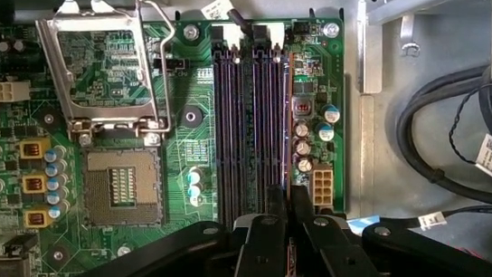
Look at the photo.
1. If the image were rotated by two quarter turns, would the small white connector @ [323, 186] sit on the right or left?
left
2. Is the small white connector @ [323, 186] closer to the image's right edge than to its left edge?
yes
